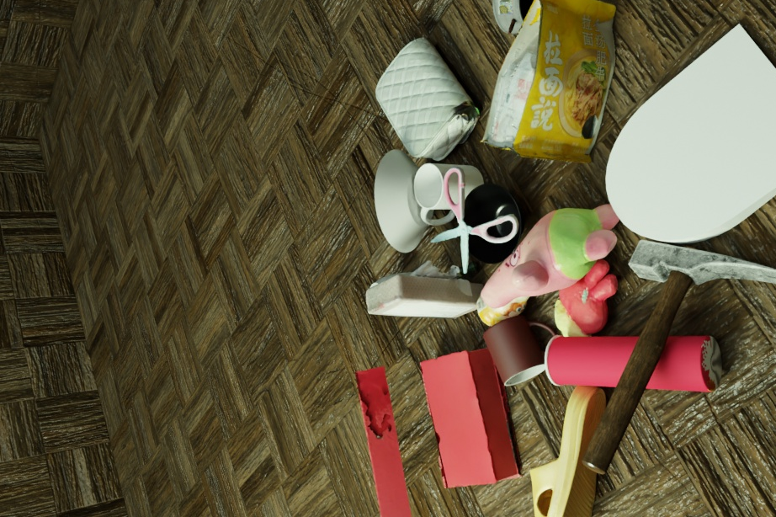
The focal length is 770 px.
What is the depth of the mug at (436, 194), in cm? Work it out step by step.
Opposite edges: (413, 182), (484, 182)
Physical span ≈ 11.8 cm
Apparent span = 484 − 413 = 71 px
Distance from the camera = focal length × physical span / apparent span = 770 × 11.8 / 71 = 128.0 cm
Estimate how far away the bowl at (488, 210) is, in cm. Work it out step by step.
Opposite edges: (490, 182), (490, 263)
Physical span ≈ 12.7 cm
Apparent span = 263 − 182 = 81 px
Distance from the camera = focal length × physical span / apparent span = 770 × 12.7 / 81 = 120.7 cm
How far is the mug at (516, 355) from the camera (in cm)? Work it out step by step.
Opposite edges: (494, 365), (558, 335)
Physical span ≈ 10.6 cm
Apparent span = √((558 − 494)² + (365 − 335)²) = 71 px
Distance from the camera = focal length × physical span / apparent span = 770 × 10.6 / 71 = 115.0 cm
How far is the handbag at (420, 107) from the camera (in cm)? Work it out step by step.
Opposite edges: (393, 58), (456, 147)
Physical span ≈ 18.6 cm
Apparent span = √((456 − 393)² + (147 − 58)²) = 109 px
Distance from the camera = focal length × physical span / apparent span = 770 × 18.6 / 109 = 131.4 cm
